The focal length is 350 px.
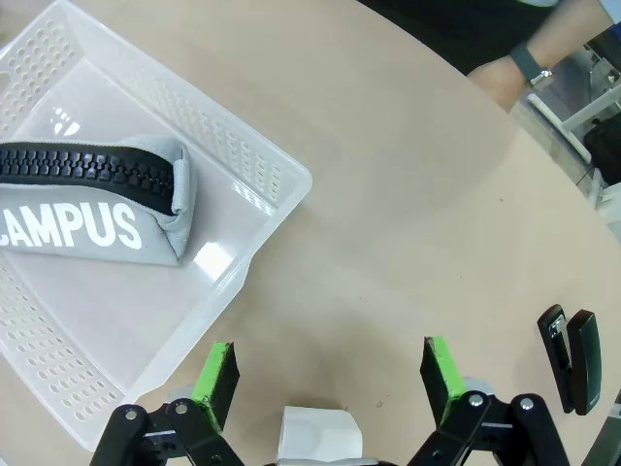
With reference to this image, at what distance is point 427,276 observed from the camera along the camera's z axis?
10.67 inches

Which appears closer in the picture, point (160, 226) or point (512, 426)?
point (512, 426)

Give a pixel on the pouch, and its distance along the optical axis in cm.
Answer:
(97, 209), 19.5 cm

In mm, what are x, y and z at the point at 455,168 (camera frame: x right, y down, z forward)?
(129, -64, 292)

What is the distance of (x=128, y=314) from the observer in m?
0.237

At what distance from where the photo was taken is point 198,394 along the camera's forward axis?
0.102m

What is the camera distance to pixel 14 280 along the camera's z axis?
218mm

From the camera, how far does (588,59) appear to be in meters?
1.582

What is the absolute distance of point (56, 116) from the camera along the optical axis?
25.6cm

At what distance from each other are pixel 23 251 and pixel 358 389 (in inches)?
11.78

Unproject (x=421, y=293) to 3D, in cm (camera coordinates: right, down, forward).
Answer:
(8.8, 4.3, 26.8)

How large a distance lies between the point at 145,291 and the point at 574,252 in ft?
1.332

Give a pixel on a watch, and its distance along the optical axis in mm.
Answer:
(530,64), 352 mm

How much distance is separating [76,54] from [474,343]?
457 mm

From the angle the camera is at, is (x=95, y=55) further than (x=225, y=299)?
Yes

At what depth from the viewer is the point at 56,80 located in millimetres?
255

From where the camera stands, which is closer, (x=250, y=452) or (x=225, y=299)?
(x=225, y=299)

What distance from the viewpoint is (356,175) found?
27.9 centimetres

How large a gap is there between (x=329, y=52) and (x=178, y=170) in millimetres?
196
